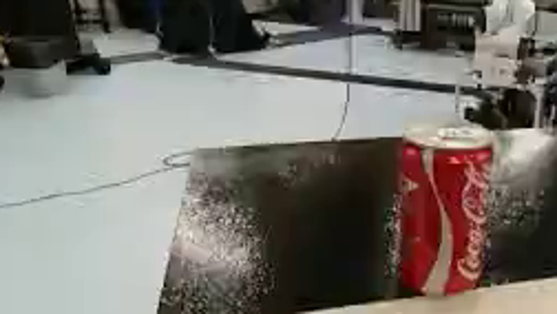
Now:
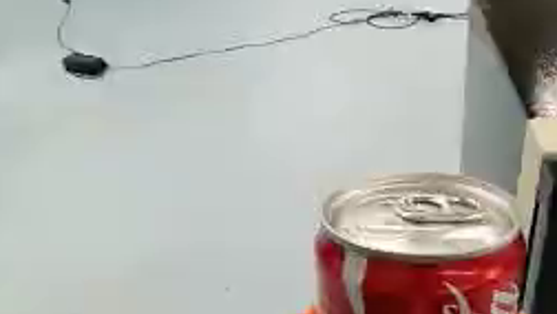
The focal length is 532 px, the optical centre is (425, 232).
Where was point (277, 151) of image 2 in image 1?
out of view
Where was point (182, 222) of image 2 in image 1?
out of view
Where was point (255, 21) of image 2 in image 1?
[74, 168]
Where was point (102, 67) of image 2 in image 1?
out of view
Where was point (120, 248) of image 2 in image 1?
out of view
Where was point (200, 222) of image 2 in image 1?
out of view
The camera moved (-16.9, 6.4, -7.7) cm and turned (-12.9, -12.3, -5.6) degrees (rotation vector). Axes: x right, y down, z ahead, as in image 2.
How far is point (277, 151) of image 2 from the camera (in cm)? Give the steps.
In image 1: out of view, so can't triangulate
Depth by eye ≈ 176.4 cm
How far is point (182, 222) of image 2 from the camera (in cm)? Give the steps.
In image 1: out of view, so can't triangulate
Depth by eye ≈ 147.4 cm
